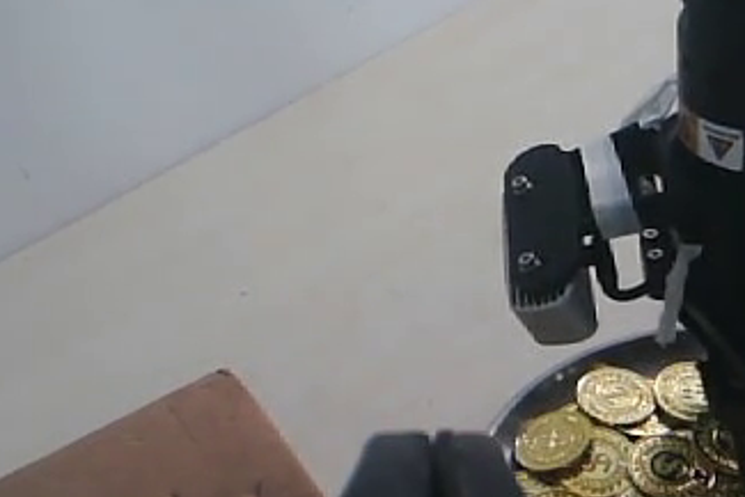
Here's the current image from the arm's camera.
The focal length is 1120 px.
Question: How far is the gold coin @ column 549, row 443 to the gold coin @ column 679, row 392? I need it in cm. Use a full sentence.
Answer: The 3D distance between the gold coin @ column 549, row 443 and the gold coin @ column 679, row 392 comes to 5.8 cm.

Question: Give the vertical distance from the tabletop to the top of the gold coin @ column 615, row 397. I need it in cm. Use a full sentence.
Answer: The top of the gold coin @ column 615, row 397 is 1.7 cm above the tabletop.

